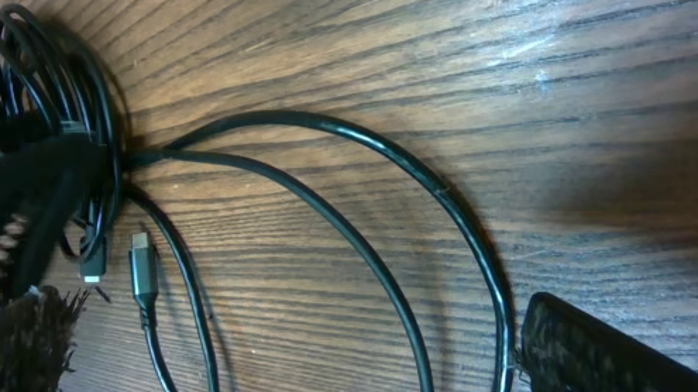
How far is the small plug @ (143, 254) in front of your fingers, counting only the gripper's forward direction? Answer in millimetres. Around 99 millimeters.
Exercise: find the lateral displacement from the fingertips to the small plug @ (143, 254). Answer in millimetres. Left: 75 millimeters.
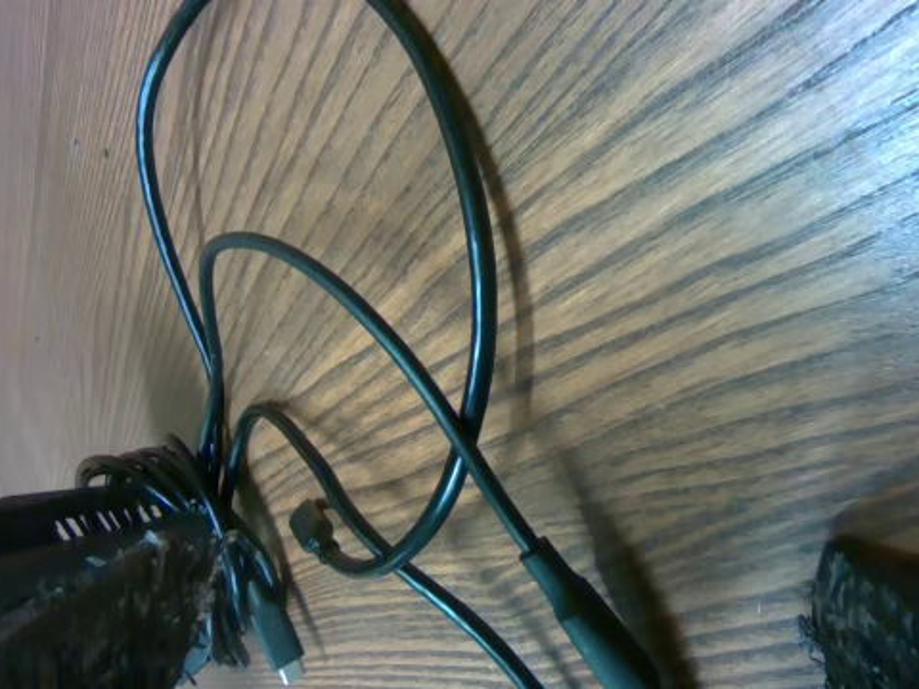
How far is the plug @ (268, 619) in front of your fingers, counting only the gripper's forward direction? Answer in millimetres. Around 105 millimeters.
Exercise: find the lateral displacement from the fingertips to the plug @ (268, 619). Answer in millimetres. Left: 100 millimeters.
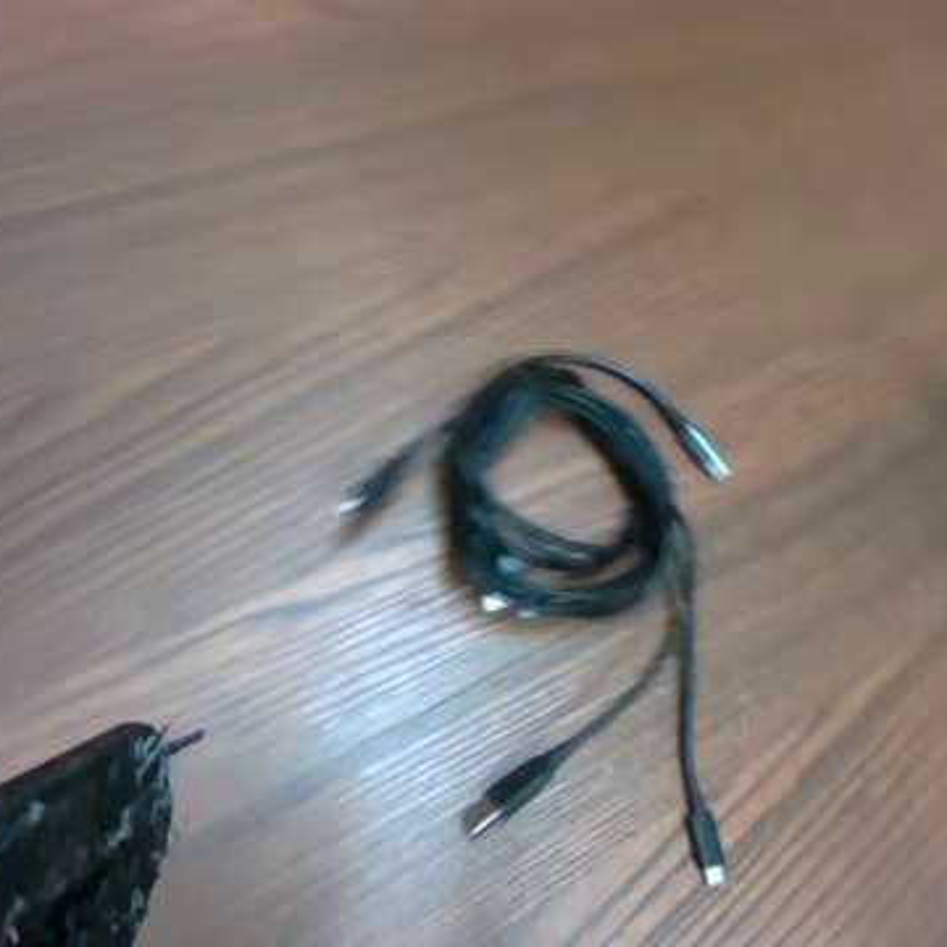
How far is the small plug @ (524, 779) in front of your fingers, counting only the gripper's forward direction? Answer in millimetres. Around 192 millimeters.
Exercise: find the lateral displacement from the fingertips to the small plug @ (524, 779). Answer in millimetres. Left: 29 millimeters.
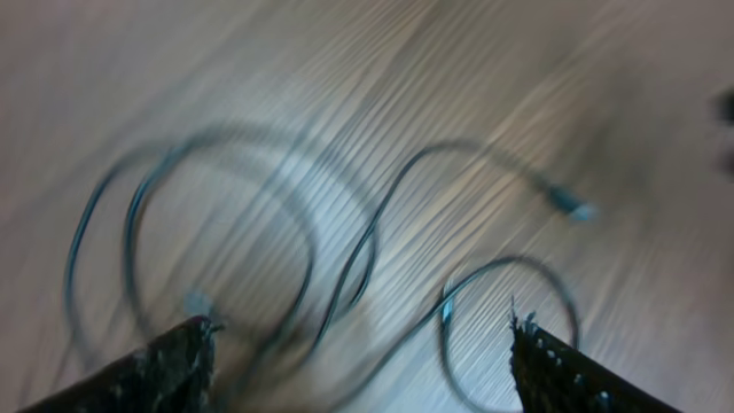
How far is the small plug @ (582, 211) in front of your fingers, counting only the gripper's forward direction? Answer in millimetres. Around 231 millimeters.
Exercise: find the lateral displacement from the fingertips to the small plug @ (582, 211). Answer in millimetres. Right: 195 millimeters.
